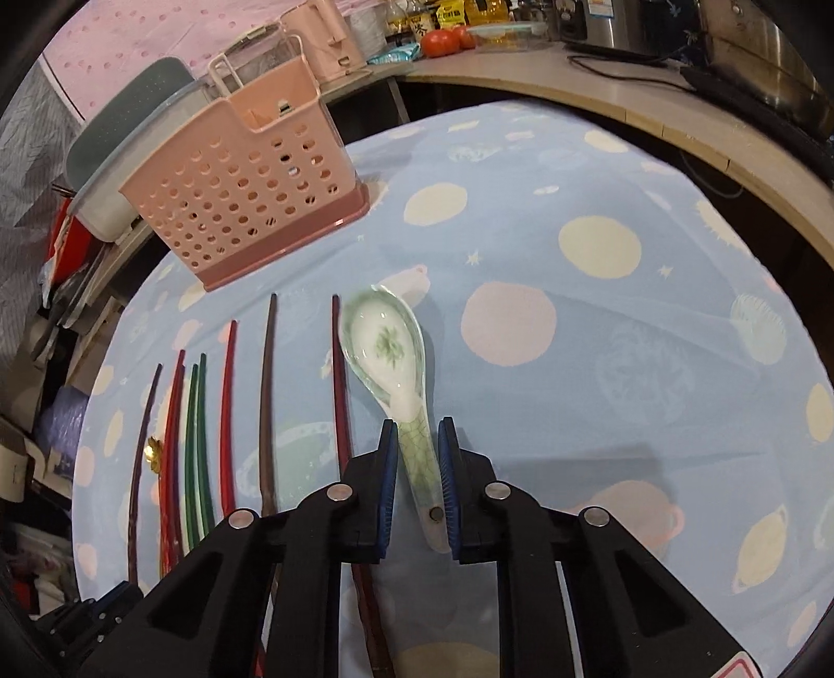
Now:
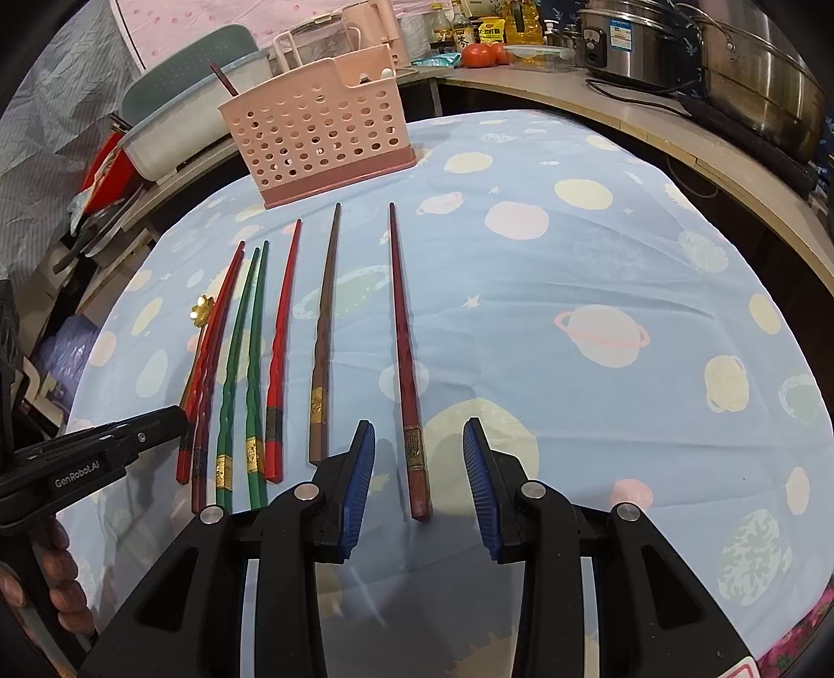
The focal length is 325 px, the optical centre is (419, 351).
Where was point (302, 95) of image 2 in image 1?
[201, 155]
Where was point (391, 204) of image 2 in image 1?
[334, 297]
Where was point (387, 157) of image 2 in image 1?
[329, 210]
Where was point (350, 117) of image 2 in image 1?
[267, 169]
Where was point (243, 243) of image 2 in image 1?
[182, 352]
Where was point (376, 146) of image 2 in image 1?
[311, 200]
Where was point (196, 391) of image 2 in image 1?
[171, 561]
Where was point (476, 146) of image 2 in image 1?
[445, 171]
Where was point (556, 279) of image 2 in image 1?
[567, 444]
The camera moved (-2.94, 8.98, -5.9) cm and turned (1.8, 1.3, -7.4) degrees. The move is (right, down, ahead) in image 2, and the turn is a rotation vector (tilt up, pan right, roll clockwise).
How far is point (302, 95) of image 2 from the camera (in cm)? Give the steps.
In image 1: (201, 155)
Lens distortion: too large to triangulate
Depth ≈ 22.2 cm
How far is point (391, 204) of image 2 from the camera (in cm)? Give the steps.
In image 1: (334, 297)
Lens distortion: too large to triangulate
Depth ≈ 25.6 cm
